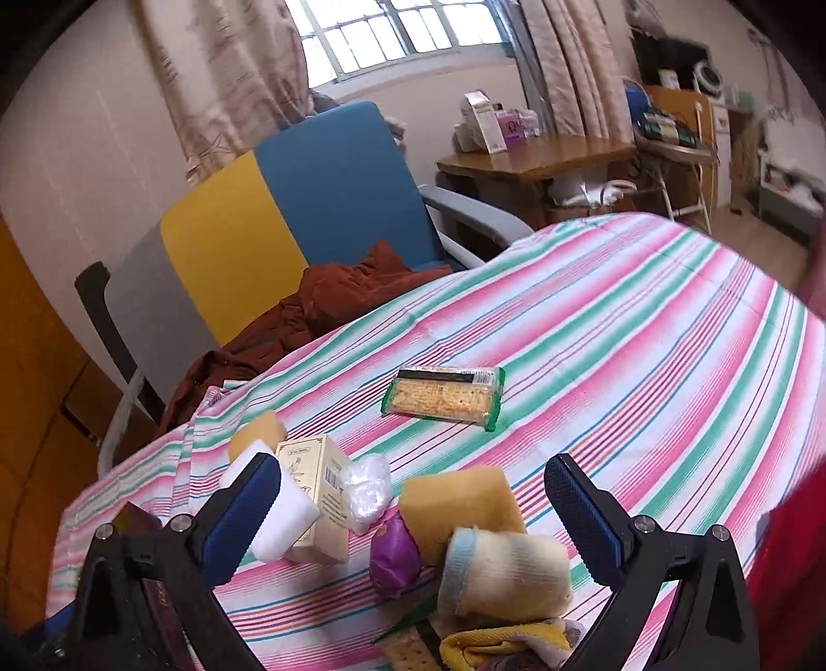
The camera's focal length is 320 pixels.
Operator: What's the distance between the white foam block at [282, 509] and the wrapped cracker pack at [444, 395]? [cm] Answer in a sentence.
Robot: The distance of the white foam block at [282, 509] from the wrapped cracker pack at [444, 395] is about 16.4 centimetres.
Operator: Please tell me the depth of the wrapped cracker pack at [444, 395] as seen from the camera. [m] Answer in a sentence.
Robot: Seen from the camera, the wrapped cracker pack at [444, 395] lies at a depth of 0.277 metres.
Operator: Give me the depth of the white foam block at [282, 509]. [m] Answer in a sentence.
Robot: The white foam block at [282, 509] is at a depth of 0.185 metres.
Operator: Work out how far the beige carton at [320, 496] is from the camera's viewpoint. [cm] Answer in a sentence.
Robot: The distance between the lens and the beige carton at [320, 496] is 21.0 centimetres.
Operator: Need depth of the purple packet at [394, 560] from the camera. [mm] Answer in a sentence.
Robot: The distance from the camera to the purple packet at [394, 560] is 168 millimetres.
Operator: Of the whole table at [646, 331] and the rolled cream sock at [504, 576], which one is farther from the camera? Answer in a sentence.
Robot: Between the rolled cream sock at [504, 576] and the whole table at [646, 331], the greater distance from the camera belongs to the whole table.
